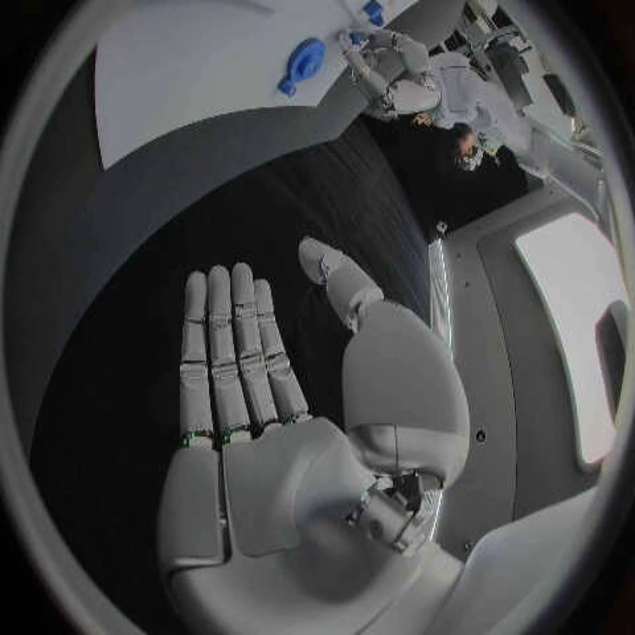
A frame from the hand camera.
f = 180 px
For this image, is the camera closer to point x=283, y=138 or not, when compared with point x=229, y=151?
=> no
From where the camera sits, does point x=224, y=154 lie nearer than point x=187, y=175?
=> no
Depth-wise, which is further back, point x=267, y=148 or point x=204, y=166?
=> point x=267, y=148
